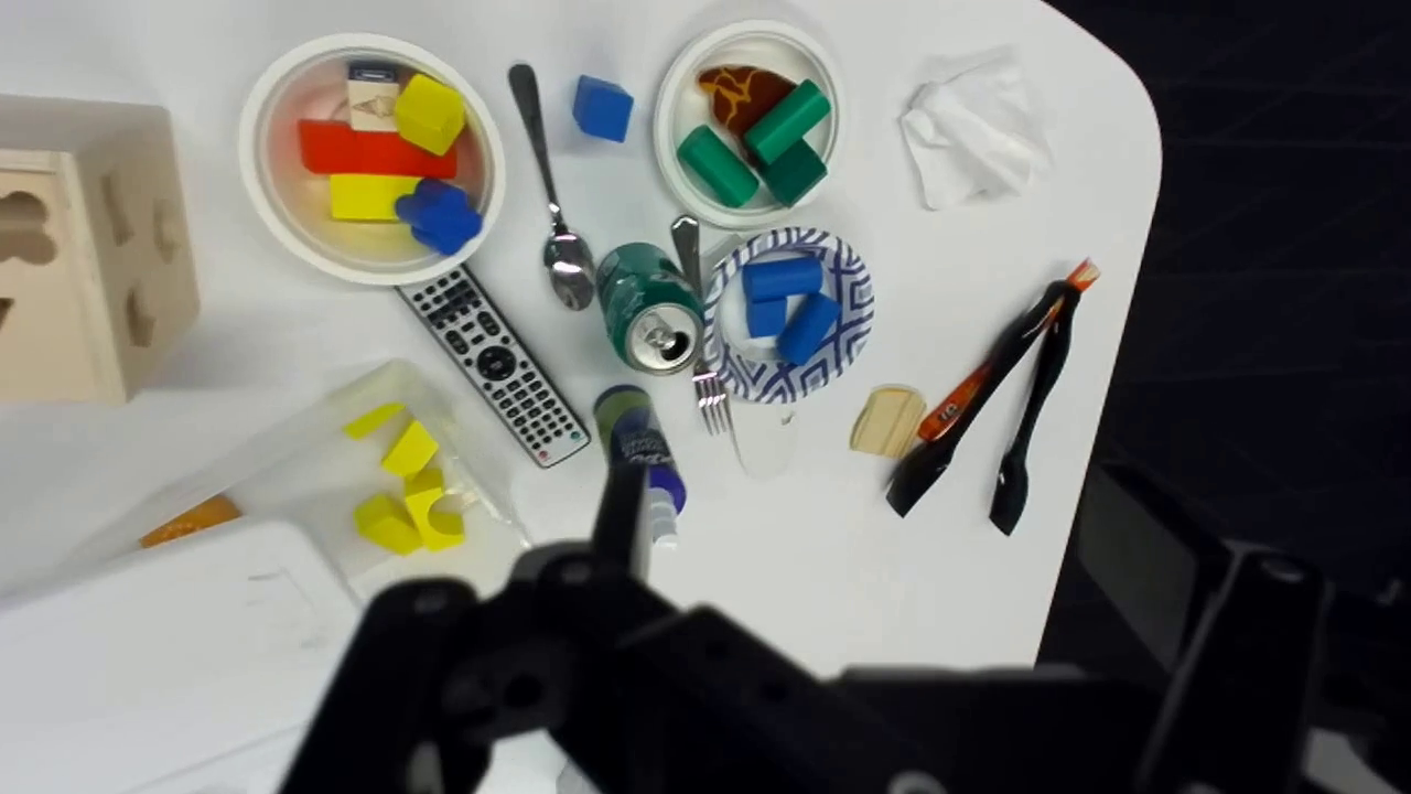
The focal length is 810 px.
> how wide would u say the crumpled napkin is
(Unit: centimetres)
roughly 10.7 cm
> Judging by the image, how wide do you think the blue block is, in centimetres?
roughly 3.9 cm
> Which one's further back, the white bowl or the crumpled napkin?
the crumpled napkin
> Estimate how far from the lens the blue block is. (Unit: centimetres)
roughly 54.7 cm
